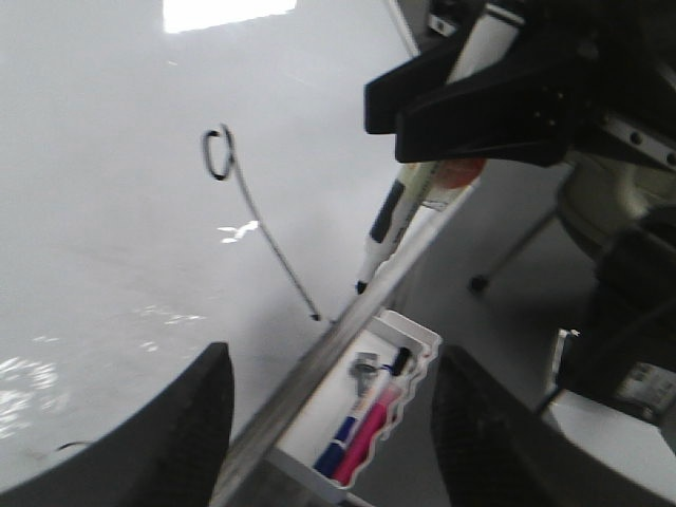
Out of the spot at pixel (402, 323) and the spot at pixel (58, 395), which one is the farther away? the spot at pixel (402, 323)
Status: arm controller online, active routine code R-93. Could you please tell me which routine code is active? The active routine code is R-93.
Find the distance between the white tray at (417, 343) and the camera. A rough figure will do. 58 cm
What's the spatial distance between the spot at pixel (571, 479) and the spot at pixel (299, 71)? A rough figure will do. 39 cm
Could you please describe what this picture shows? A black robotic gripper holds a marker beside a whiteboard with a mark drawn on it, with a tray of pens below.
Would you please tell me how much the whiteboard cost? Sorry, the photo can't show its price.
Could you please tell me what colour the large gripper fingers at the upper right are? The gripper fingers at the upper right are black.
Let me check the distance from the spot at pixel (402, 323) to the white tray at (417, 343). A rough figure will do. 14 cm
